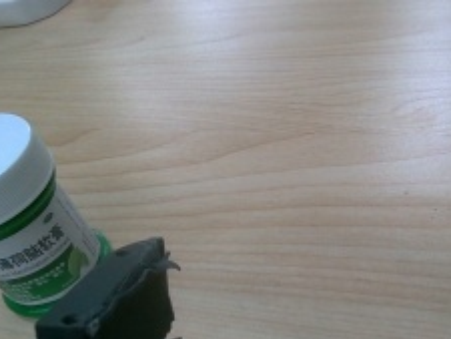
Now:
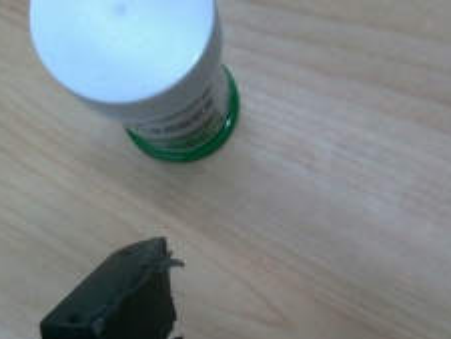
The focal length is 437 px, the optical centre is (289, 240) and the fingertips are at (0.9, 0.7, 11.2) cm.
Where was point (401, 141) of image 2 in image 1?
[263, 243]
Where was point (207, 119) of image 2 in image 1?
[62, 251]
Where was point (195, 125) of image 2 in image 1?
[48, 255]
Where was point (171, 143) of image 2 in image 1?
[31, 284]
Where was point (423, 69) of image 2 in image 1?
[269, 191]
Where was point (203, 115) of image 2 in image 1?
[54, 244]
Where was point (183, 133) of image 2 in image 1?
[37, 266]
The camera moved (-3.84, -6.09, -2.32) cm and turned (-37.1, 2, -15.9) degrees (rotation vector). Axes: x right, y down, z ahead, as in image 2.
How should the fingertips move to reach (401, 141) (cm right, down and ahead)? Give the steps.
Match in image 1: (263, 243)
Lens distortion: small
Without the rotation = (263, 243) rotated by (37.1, -2, 15.9) degrees = (286, -95)
Shift in y = -95 - 141 = -236 px
Pixels from centre = -95 - 240 = -335 px
Depth = (focal length × move down - pixels from centre × move ahead) / shift = (437 × (-6.09) - (-335) × (-2.32)) / (-236) = (-2661.33 - 777.2) / (-236) = -3438.53 / (-236) = 14.6 cm
Right of the camera = (x - centre x) × depth / focal length = (401 - 289) × 14.6 / 437 = 3.7 cm
Down from the camera = (y - centre y) × depth / focal length = (141 - 240) × 14.6 / 437 = -3.3 cm
Offset = (right, down, depth) - fingertips = (3.7, -3.3, 14.6) - (0.9, 0.7, 11.2) = (2.8, -4.0, 3.4) cm
If I closed now, would that point be between the fingertips? no
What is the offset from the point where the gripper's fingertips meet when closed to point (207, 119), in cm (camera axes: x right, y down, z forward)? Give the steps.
Match in image 1: (62, 251)
Lens distortion: small
Without the rotation = (62, 251) rotated by (37.1, -2, 15.9) degrees = (26, -171)
Shift in y = -171 - 119 = -290 px
Pixels from centre = -171 - 240 = -411 px
Depth = (focal length × move down - pixels from centre × move ahead) / shift = (437 × (-6.09) - (-411) × (-2.32)) / (-290) = (-2661.33 - 953.52) / (-290) = -3614.85 / (-290) = 12.5 cm
Right of the camera = (x - centre x) × depth / focal length = (207 - 289) × 12.5 / 437 = -2.3 cm
Down from the camera = (y - centre y) × depth / focal length = (119 - 240) × 12.5 / 437 = -3.5 cm
Offset = (right, down, depth) - fingertips = (-2.3, -3.5, 12.5) - (0.9, 0.7, 11.2) = (-3.2, -4.2, 1.3) cm
If I closed now, would that point be between the fingertips? no
